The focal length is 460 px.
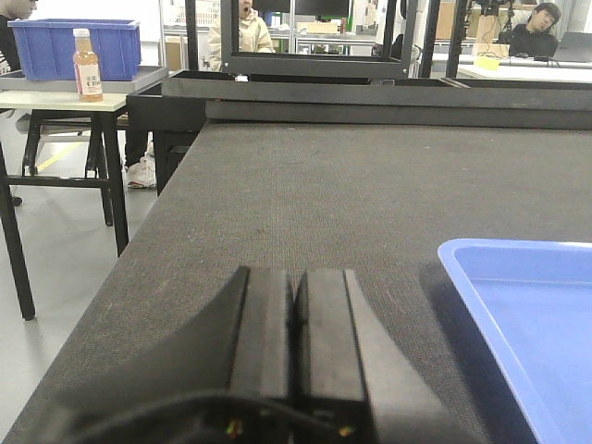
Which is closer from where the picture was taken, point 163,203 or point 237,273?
point 237,273

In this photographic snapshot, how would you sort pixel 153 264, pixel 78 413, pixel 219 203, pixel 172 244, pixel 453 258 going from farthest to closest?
pixel 219 203, pixel 172 244, pixel 153 264, pixel 453 258, pixel 78 413

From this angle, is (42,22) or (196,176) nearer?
(196,176)

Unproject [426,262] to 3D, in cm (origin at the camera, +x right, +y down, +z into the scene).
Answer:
(13.4, 5.7, 43.2)

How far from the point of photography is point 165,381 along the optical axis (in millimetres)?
68

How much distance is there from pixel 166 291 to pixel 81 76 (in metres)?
0.978

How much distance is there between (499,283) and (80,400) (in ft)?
1.348

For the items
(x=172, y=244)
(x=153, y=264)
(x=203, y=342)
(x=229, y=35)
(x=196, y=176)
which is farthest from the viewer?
(x=229, y=35)

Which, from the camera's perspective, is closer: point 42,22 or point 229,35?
point 42,22

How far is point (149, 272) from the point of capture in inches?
15.85

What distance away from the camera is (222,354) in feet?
0.248

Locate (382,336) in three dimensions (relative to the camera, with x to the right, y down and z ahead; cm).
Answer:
(1.9, 2.6, 8.8)

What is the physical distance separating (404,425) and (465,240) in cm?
37.2

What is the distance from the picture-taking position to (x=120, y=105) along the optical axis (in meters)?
1.204

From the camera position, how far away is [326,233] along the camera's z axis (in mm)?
486

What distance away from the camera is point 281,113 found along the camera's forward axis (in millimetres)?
934

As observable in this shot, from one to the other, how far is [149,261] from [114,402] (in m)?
0.377

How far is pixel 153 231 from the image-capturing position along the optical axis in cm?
48.5

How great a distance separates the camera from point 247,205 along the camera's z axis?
21.86 inches

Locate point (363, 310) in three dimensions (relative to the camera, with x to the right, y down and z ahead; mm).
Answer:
(17, 23, 96)

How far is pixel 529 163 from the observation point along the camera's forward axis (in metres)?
0.745

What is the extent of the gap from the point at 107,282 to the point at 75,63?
95.1cm

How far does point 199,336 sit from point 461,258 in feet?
1.193
